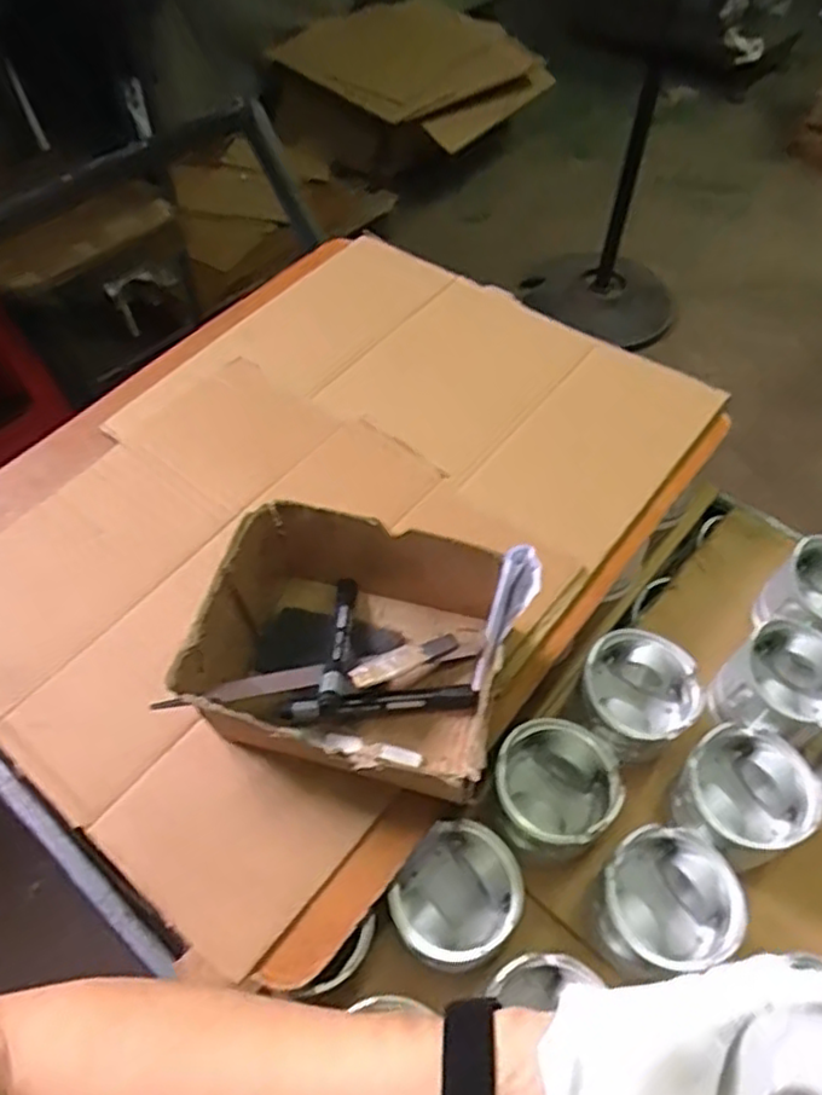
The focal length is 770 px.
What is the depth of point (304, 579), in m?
0.526
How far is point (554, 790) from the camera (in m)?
0.565
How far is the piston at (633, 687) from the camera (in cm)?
65.6
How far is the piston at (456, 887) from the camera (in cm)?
57.0
